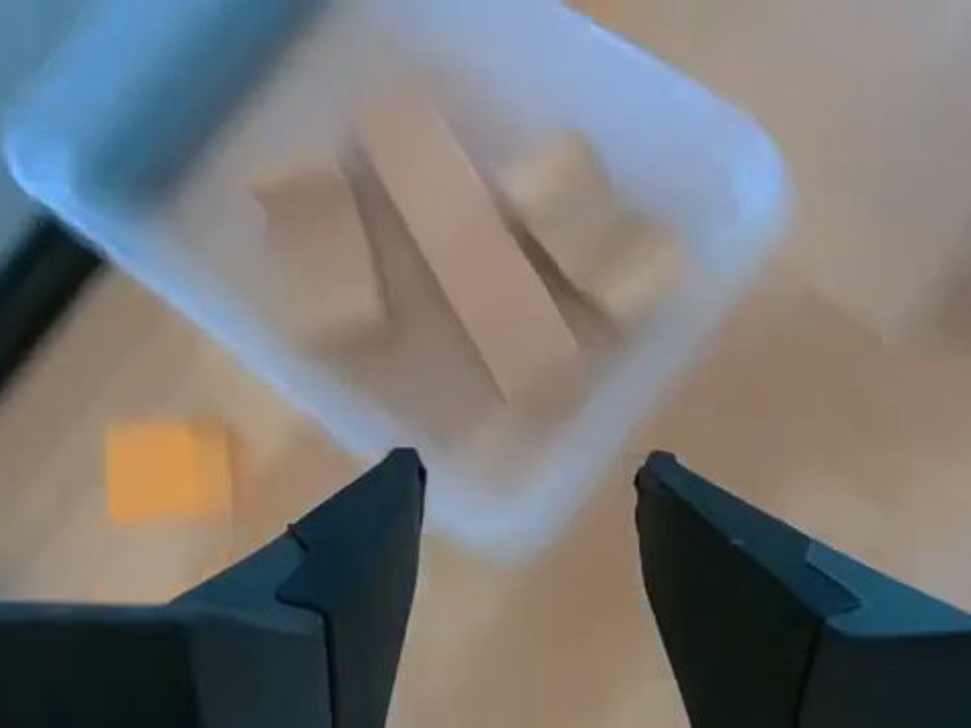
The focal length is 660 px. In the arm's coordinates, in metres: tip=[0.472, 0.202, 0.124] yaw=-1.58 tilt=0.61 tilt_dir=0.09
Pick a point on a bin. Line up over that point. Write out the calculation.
Bin: at (401, 263)
Where the gripper would land: (521, 514)
Offset right in the image ~ -0.040 m
Offset up in the image ~ 0.084 m
Image right, in the arm's axes = (cos(yaw), sin(yaw)) = (cos(-1.58), sin(-1.58)) = (-0.009, -1.000)
Image up, in the arm's axes = (-sin(yaw), cos(yaw)) = (1.000, -0.009)
Move = offset right * image right + offset up * image up = -0.040 * (-0.009, -1.000) + 0.084 * (1.000, -0.009) = (0.084, 0.039) m
Target = tip + move = (0.472, 0.202) + (0.084, 0.039) = (0.556, 0.241) m
Length of the move = sqrt(0.084**2 + 0.039**2) = 0.093 m
Lined up before the move (within 0.02 m)? 0.093 >= 0.02, so no
